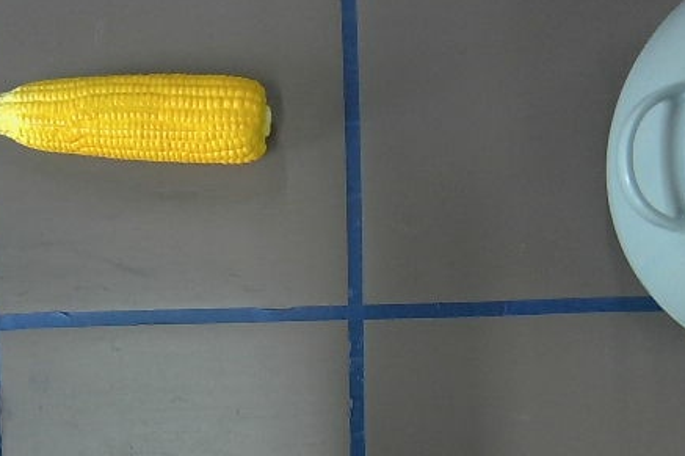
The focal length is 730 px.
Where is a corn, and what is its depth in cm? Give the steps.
Pixel: (135, 118)
Endpoints: (117, 157), (120, 75)
Apparent size = √((120 − 117)² + (157 − 75)²) = 82 px
Actual size ≈ 4.7 cm
Distance = focal length × actual size ÷ apparent size = 730 × 4.7 ÷ 82 = 41.8 cm
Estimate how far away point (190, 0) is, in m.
0.459
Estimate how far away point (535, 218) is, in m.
0.471
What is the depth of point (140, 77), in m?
0.429
